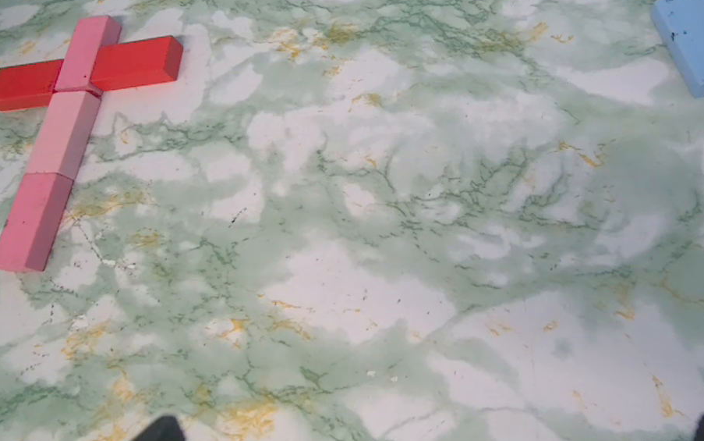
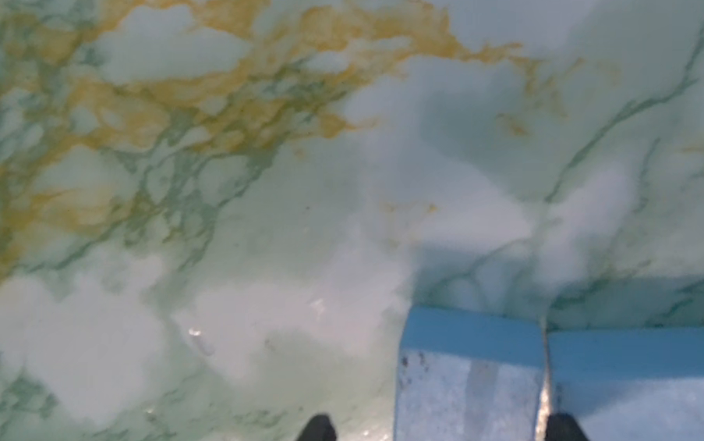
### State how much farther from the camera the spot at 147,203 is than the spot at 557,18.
Approximately 3.6 cm

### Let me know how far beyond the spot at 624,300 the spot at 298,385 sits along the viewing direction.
Approximately 2.7 cm

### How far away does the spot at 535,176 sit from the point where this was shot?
Approximately 10.3 cm

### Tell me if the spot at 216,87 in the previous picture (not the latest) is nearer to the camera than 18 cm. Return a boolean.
False

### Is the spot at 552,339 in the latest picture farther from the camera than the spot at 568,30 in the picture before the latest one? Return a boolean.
False

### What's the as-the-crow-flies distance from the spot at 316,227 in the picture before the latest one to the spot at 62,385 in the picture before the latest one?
Approximately 16.9 cm

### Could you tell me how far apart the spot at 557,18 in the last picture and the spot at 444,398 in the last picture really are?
Approximately 7.2 cm

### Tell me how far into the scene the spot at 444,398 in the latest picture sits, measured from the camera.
Approximately 10.7 cm

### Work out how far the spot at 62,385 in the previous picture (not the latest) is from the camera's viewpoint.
Approximately 34.5 cm

